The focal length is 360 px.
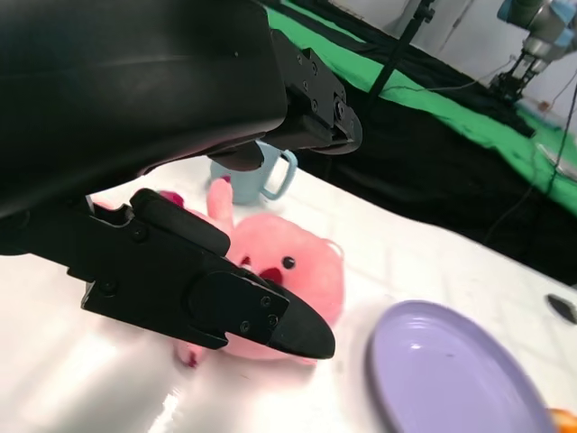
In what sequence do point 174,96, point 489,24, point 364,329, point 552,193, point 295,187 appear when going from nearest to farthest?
1. point 174,96
2. point 364,329
3. point 295,187
4. point 552,193
5. point 489,24

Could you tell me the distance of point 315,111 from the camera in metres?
0.121

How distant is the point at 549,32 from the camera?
1.016 meters

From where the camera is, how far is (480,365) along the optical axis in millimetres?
397

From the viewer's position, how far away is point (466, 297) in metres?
0.499

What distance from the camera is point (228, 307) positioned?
4.02 inches

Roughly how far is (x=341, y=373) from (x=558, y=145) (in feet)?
3.756

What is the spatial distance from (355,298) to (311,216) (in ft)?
0.444

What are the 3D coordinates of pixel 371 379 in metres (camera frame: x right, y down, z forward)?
(0.074, 0.153, 0.335)

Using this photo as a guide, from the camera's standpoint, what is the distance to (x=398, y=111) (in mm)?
810

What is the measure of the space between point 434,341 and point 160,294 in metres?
0.381

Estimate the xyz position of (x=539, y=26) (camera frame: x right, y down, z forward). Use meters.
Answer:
(0.700, -0.541, 1.007)

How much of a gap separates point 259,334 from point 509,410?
1.246ft

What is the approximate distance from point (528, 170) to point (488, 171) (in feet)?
0.286

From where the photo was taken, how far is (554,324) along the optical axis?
0.532 meters

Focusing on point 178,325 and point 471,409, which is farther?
point 471,409

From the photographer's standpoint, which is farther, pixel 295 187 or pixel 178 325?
pixel 295 187

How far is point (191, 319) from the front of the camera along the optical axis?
0.323 ft

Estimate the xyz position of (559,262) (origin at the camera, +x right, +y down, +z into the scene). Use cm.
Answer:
(65.7, 11.3, 87.5)

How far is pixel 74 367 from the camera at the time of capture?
0.244 metres

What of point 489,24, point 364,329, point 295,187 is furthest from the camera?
point 489,24

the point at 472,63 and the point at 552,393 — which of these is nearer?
the point at 552,393
